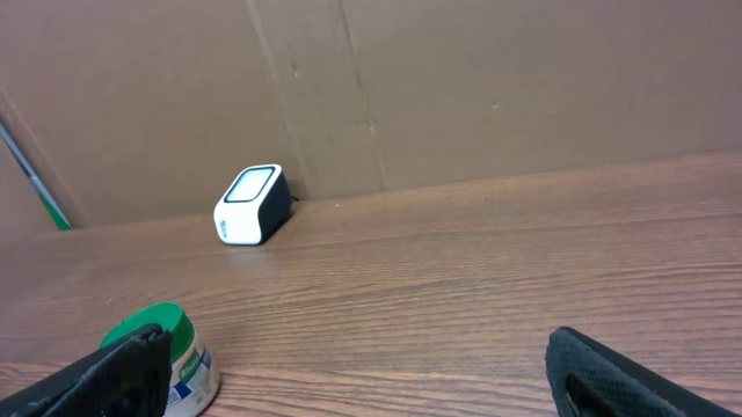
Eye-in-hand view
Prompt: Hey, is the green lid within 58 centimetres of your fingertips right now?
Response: yes

